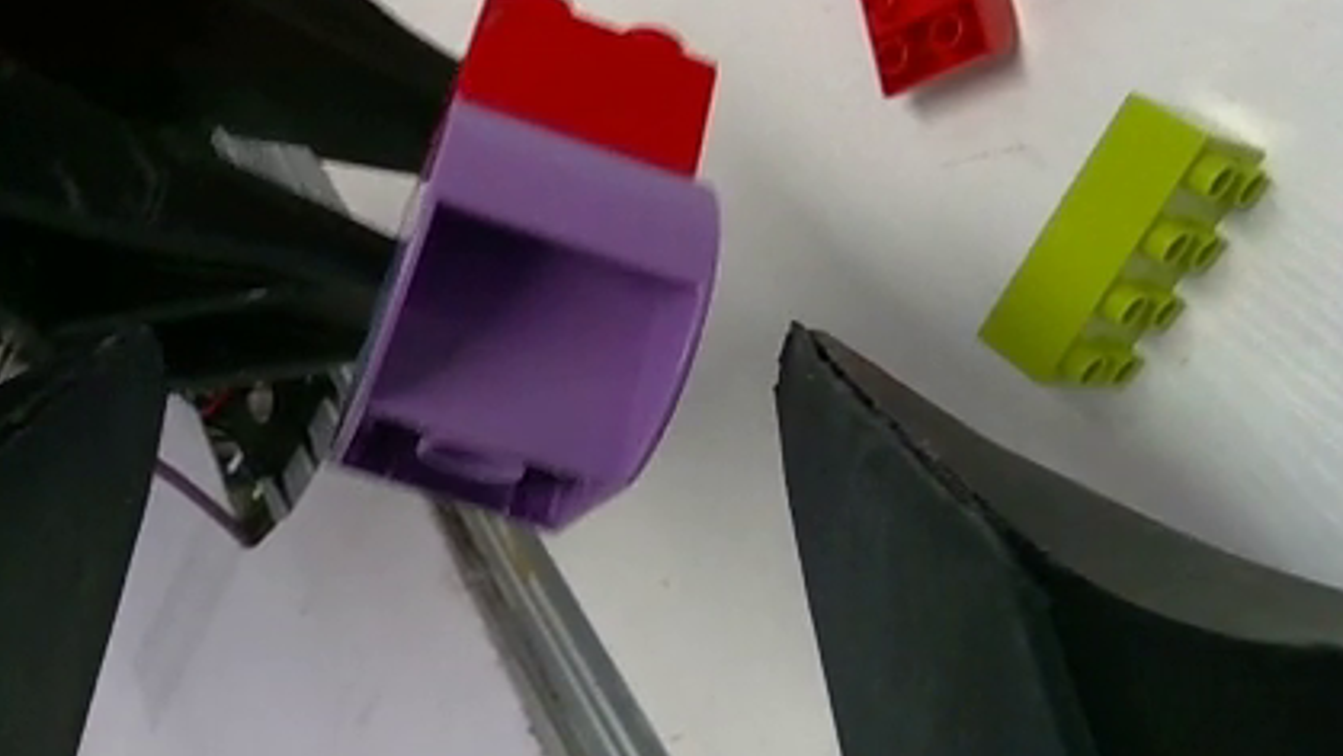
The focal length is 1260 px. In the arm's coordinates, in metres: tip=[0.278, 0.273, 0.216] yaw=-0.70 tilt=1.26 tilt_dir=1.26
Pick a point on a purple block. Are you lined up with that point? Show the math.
Purple block: pixel (533, 341)
Where the gripper would land if lowered straight down: (1186, 406)
Offset right in the picture ≈ 0.014 m, after correcting for the viewing angle (in raw pixels, the point is left of the landing spot)
Offset up in the picture ≈ 0.000 m
Picture right, in the arm's axes = (cos(yaw), sin(yaw)) = (cos(-0.70), sin(-0.70)) = (0.765, -0.644)
Picture up, in the arm's axes = (-sin(yaw), cos(yaw)) = (0.644, 0.765)
Move = offset right × picture right + offset up × picture up = 0.014 × (0.765, -0.644) + 0.000 × (0.644, 0.765) = (0.011, -0.009) m
New position = tip + move = (0.278, 0.273) + (0.011, -0.009) = (0.289, 0.264) m
Length of the move = √(0.011² + (-0.009)²) = 0.014 m
Lined up (within 0.02 m)? 0.014 < 0.02, so yes
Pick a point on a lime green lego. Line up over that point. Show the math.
Lime green lego: pixel (1133, 229)
Where the gripper would land if lowered straight down: (1186, 406)
Offset right in the picture ≈ 0.005 m, after correcting for the viewing angle (in raw pixels, the point is left of the landing spot)
Offset up in the picture ≈ 0.036 m
Picture right, in the arm's axes = (cos(yaw), sin(yaw)) = (cos(-0.70), sin(-0.70)) = (0.765, -0.644)
Picture up, in the arm's axes = (-sin(yaw), cos(yaw)) = (0.644, 0.765)
Move = offset right × picture right + offset up × picture up = 0.005 × (0.765, -0.644) + 0.036 × (0.644, 0.765) = (0.027, 0.024) m
New position = tip + move = (0.278, 0.273) + (0.027, 0.024) = (0.305, 0.297) m
Length of the move = √(0.027² + 0.024²) = 0.036 m
Lined up before moving (within 0.02 m)? 0.036 ≥ 0.02, so no
